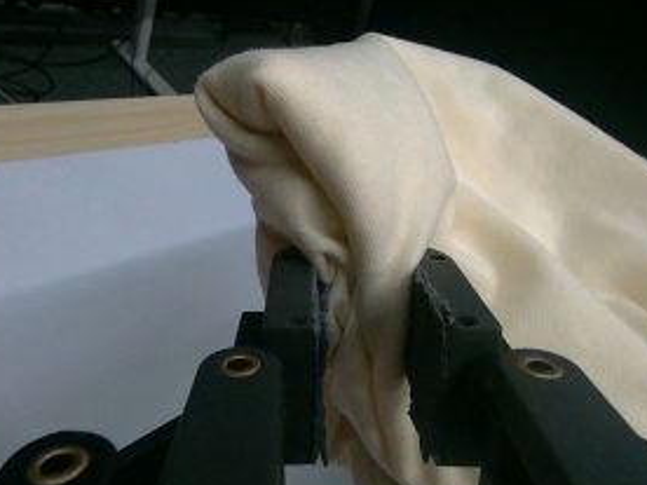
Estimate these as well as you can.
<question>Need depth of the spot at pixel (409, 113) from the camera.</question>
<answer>It's 11.6 cm away.</answer>
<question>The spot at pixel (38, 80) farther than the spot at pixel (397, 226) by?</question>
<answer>143.5 cm farther.</answer>
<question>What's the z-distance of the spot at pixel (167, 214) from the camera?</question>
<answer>Depth: 36.6 cm.</answer>
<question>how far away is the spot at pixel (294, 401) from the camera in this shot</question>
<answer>The depth is 7.9 cm.</answer>
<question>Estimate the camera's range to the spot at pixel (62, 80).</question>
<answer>158.0 cm, roughly.</answer>
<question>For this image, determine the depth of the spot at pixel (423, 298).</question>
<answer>Roughly 8.9 cm.</answer>
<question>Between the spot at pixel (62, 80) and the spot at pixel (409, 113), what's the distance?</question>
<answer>They're about 175.2 cm apart.</answer>
